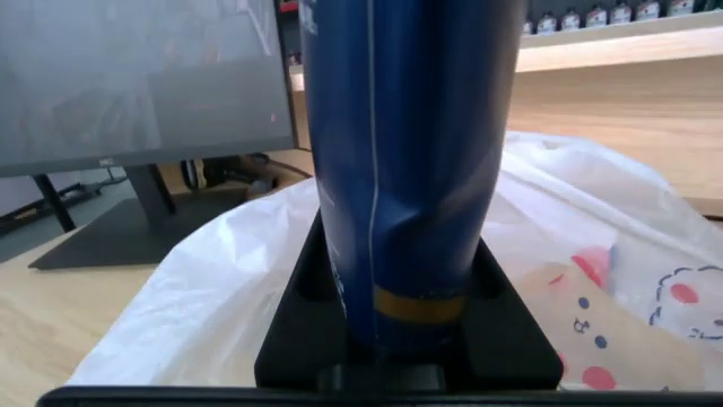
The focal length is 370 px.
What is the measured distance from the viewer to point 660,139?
1.102ft

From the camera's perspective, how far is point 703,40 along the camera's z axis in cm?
21.8

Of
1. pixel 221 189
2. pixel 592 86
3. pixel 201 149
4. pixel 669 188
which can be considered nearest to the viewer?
pixel 669 188

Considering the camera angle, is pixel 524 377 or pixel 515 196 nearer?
pixel 524 377

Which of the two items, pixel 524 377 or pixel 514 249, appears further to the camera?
pixel 514 249

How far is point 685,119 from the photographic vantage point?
1.051 ft

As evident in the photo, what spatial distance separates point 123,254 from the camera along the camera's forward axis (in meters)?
0.43

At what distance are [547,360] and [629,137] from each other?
370 mm

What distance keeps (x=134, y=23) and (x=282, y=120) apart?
0.660 ft

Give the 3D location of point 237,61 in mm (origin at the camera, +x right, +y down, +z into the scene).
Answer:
(-125, -150, 380)

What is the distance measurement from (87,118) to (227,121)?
181 millimetres

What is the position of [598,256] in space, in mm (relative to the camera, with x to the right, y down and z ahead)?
(140, 30, 211)

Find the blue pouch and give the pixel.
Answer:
(412, 147)

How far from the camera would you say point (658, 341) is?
195 millimetres

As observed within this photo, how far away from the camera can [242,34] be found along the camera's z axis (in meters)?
0.37

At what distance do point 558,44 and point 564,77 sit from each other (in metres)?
0.09

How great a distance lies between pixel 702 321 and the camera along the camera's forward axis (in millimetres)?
176

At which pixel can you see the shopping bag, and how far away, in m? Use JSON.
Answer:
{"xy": [588, 260], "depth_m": 0.216}

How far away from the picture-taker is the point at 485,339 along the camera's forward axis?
0.07m
